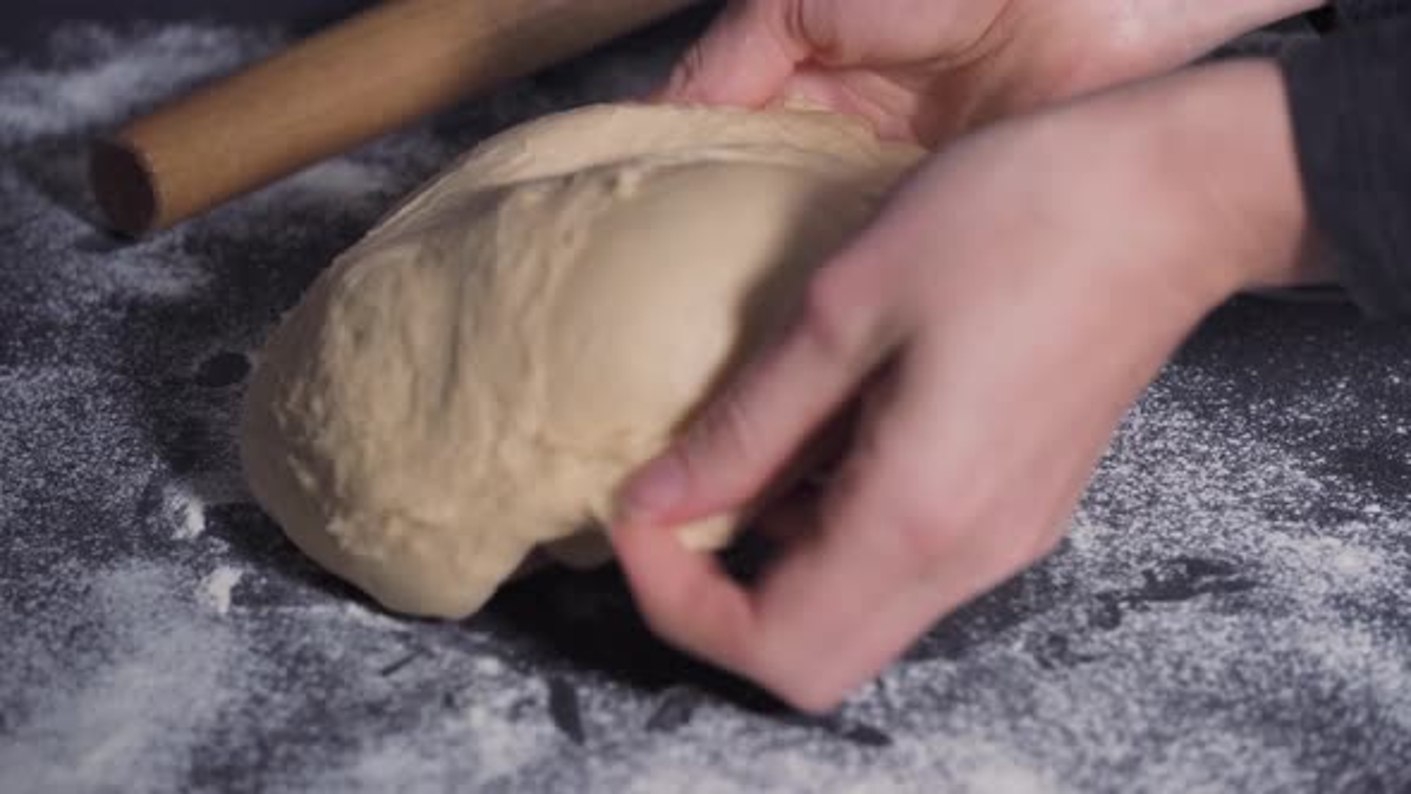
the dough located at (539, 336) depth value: 0.613 metres
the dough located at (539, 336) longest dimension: 0.170 metres
